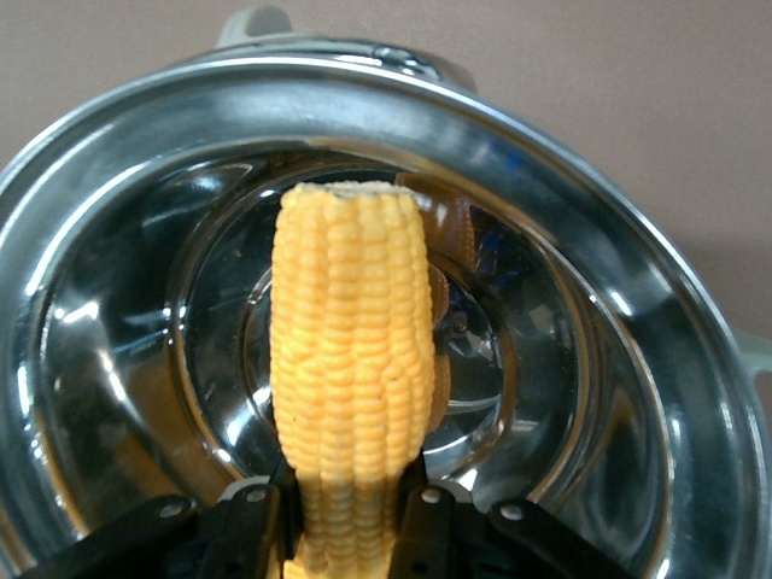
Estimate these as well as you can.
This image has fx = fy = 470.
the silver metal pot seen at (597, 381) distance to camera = 16.2 cm
